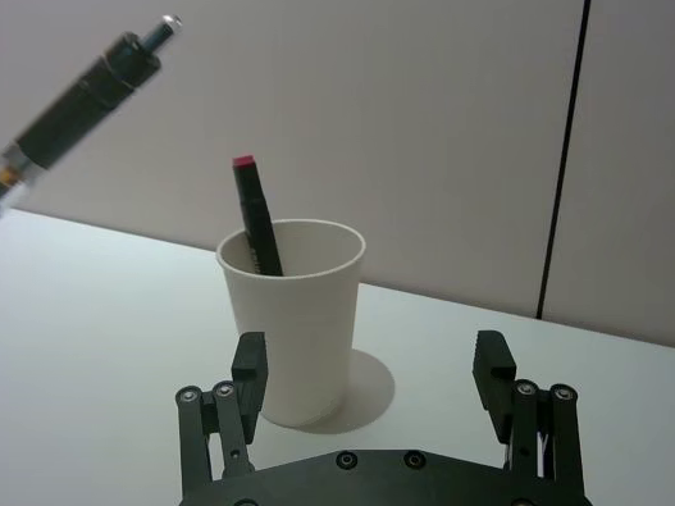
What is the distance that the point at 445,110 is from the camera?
401mm

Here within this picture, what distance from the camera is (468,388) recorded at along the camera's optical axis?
352mm

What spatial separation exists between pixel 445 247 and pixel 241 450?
0.34m

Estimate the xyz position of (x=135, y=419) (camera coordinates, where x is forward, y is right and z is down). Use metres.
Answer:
(0.328, -0.131, 0.108)

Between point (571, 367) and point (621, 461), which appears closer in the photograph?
point (621, 461)

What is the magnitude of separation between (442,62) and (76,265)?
42.8 centimetres

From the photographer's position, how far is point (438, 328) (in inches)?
16.71

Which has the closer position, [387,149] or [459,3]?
[459,3]

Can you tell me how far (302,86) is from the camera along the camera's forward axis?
0.45 meters

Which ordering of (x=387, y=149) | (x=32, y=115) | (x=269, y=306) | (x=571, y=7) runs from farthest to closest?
1. (x=32, y=115)
2. (x=387, y=149)
3. (x=571, y=7)
4. (x=269, y=306)

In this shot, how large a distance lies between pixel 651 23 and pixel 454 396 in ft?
0.91

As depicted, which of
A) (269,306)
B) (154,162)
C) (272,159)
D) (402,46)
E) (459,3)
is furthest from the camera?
(154,162)

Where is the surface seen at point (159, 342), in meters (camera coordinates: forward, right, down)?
(0.408, -0.144, 0.072)

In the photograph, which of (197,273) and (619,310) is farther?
(197,273)

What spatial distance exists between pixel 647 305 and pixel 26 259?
0.61m

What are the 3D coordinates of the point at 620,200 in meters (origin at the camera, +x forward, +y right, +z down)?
(0.371, 0.211, -0.039)

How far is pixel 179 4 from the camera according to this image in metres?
0.47

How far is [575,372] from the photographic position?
0.37 metres

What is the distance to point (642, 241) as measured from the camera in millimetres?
376

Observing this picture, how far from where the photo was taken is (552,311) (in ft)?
1.41

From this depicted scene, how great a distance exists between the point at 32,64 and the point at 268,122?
32.6cm

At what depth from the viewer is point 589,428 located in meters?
0.32

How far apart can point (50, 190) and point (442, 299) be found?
530 millimetres
